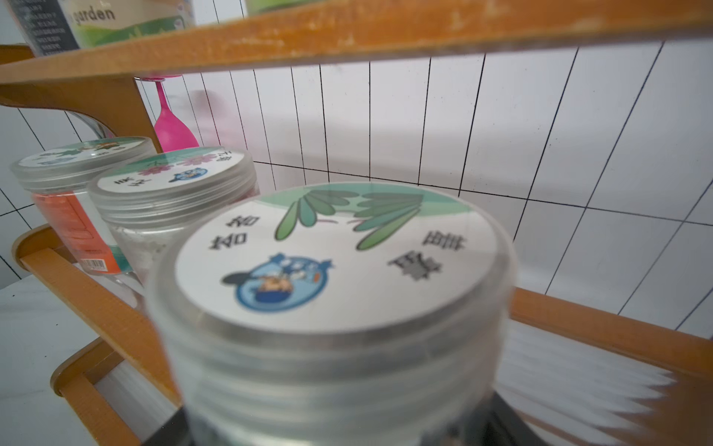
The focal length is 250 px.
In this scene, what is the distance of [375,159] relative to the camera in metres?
0.386

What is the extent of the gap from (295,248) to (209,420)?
4.0 cm

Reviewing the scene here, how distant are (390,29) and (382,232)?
0.149ft

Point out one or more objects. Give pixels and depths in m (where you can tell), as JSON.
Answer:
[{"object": "shelf", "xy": [116, 309], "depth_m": 0.170}, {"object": "seed container", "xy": [335, 262]}]

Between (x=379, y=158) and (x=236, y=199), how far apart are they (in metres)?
0.279

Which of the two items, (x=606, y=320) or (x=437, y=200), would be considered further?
(x=606, y=320)

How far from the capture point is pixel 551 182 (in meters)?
0.295

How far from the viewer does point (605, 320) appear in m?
0.144

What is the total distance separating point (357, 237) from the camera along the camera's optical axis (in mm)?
72

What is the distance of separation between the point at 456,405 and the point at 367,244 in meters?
0.039

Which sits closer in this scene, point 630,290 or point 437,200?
point 437,200

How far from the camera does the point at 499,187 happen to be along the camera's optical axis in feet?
1.066

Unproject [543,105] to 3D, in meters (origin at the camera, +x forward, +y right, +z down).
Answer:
(0.267, 0.212, -0.117)

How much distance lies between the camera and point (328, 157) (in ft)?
1.393

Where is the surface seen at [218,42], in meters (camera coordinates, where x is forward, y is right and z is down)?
(0.063, -0.033, -0.043)

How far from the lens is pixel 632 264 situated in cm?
29.0

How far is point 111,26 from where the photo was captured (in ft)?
0.366

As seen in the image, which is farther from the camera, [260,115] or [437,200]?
[260,115]
